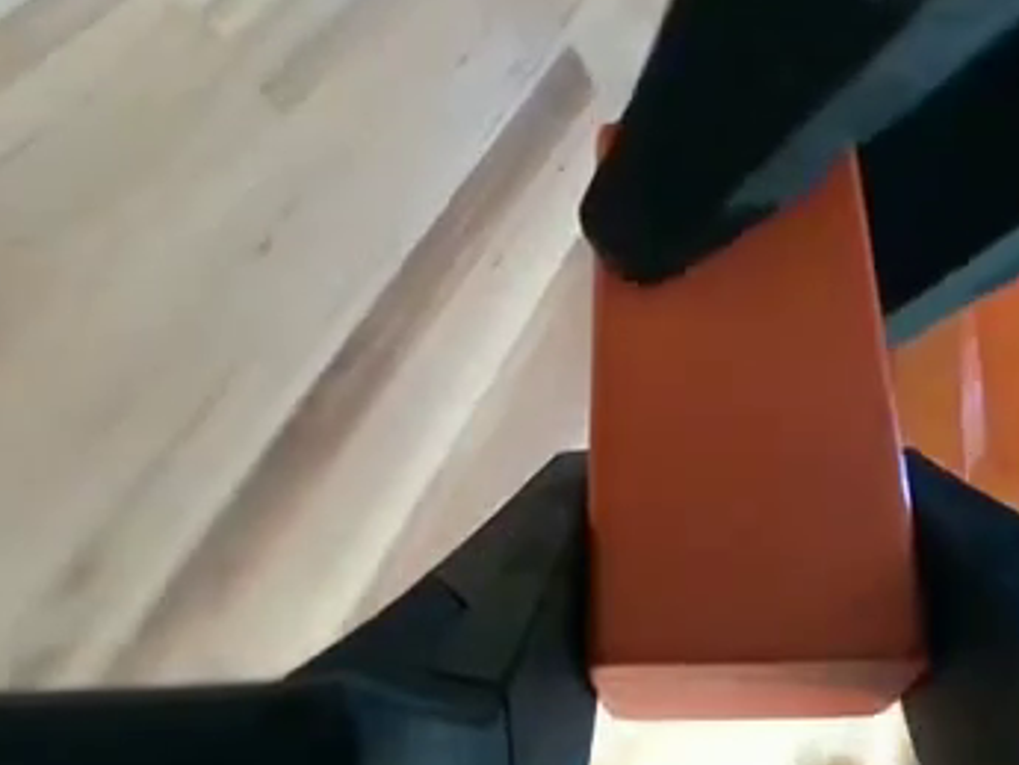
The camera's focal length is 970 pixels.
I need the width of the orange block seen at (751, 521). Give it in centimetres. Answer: 2.8 centimetres
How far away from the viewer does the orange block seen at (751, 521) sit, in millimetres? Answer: 84 millimetres
